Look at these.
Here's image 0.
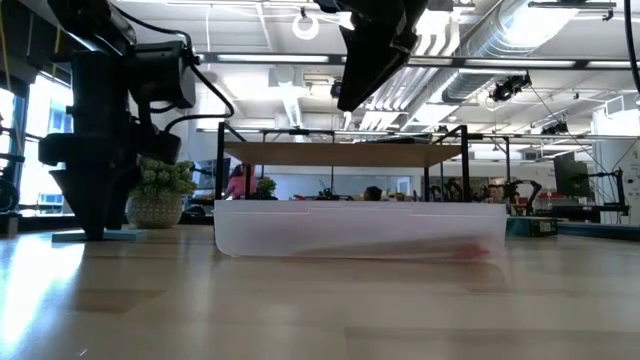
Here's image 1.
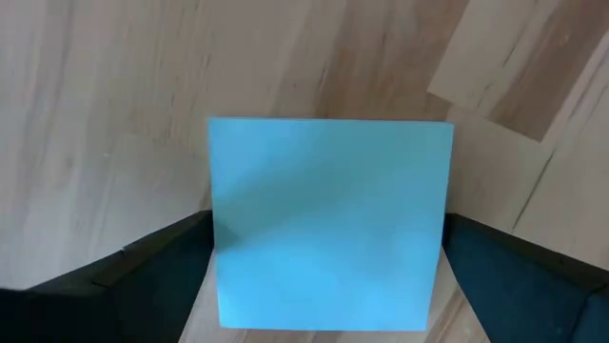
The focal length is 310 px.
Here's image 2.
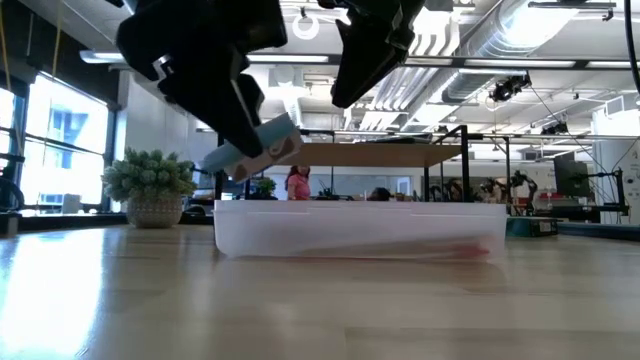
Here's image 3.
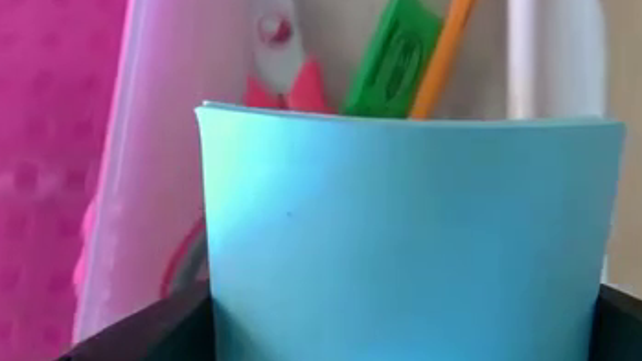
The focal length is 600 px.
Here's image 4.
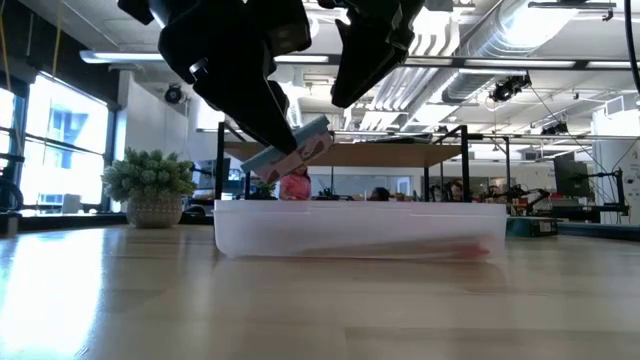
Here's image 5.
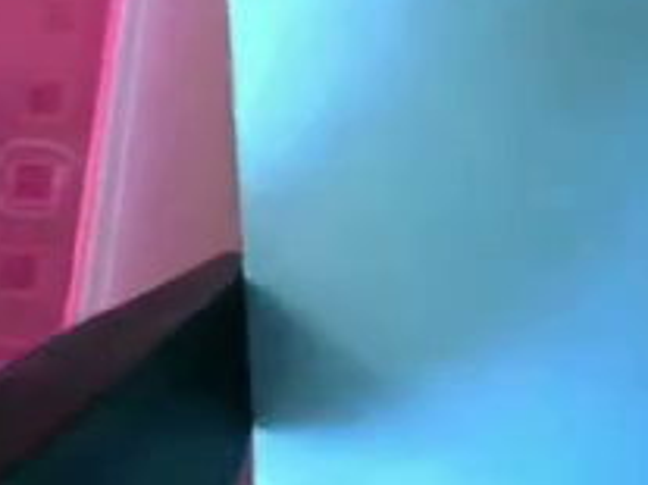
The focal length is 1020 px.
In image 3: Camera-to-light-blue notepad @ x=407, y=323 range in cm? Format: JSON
{"value_cm": 7.9}

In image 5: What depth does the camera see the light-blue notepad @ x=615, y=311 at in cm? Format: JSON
{"value_cm": 8.3}

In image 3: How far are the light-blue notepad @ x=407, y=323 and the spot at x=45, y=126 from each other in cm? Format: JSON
{"value_cm": 15.6}

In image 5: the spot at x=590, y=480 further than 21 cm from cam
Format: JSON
{"value": false}

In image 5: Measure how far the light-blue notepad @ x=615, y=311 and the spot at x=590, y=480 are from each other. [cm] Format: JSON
{"value_cm": 1.6}

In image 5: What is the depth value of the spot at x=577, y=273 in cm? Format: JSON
{"value_cm": 8.3}

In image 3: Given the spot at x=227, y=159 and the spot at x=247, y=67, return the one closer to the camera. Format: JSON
{"value": "spot at x=227, y=159"}

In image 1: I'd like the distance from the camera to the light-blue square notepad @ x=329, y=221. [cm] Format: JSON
{"value_cm": 9.8}

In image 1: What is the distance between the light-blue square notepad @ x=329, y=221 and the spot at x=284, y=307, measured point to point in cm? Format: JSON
{"value_cm": 3.5}

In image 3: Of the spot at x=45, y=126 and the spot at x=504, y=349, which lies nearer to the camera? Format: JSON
{"value": "spot at x=504, y=349"}

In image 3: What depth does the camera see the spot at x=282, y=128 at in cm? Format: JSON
{"value_cm": 8.0}

